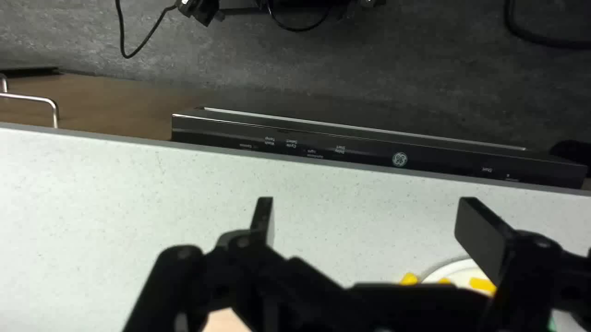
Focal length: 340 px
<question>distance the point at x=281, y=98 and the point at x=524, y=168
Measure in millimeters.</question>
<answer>Looks like 727 mm.</answer>
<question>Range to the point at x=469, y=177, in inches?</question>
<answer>About 17.2 in.</answer>
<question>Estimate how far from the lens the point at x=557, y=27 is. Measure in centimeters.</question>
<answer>The point at x=557, y=27 sits about 119.1 cm away.</answer>
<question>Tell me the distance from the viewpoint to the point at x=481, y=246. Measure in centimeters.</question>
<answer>13.8 cm.</answer>
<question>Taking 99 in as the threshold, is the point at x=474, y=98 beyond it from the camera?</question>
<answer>No.</answer>
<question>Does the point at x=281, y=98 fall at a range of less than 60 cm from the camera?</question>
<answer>No.</answer>
